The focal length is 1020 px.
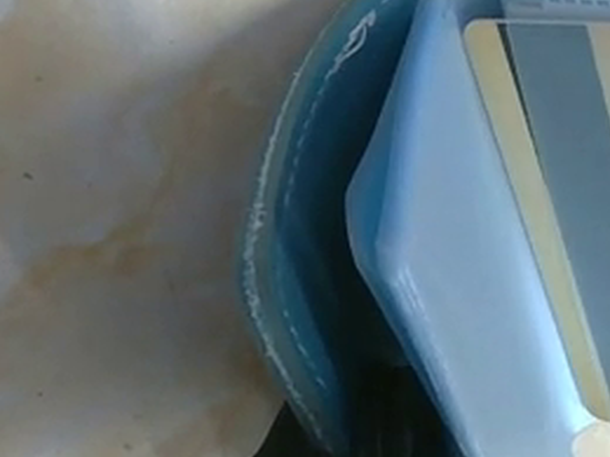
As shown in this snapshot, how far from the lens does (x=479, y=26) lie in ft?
0.433

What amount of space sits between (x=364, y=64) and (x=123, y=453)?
0.062 meters

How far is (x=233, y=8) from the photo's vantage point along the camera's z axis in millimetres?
123

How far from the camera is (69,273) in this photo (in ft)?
0.410

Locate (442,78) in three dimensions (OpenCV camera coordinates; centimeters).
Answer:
(1.7, -1.8, 12.5)

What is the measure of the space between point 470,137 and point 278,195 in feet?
0.091

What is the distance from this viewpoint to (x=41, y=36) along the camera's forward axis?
0.369ft

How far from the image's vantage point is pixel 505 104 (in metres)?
0.138

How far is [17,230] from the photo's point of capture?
4.70 inches

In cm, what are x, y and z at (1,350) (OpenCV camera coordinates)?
(-3.6, 1.5, 12.4)

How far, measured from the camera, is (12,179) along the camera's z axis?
0.383 ft

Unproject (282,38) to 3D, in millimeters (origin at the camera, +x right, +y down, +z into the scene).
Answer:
(-3, -24, 128)

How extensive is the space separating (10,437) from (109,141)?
0.040m

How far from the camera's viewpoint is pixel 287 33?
0.419ft

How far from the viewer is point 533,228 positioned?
15.1cm
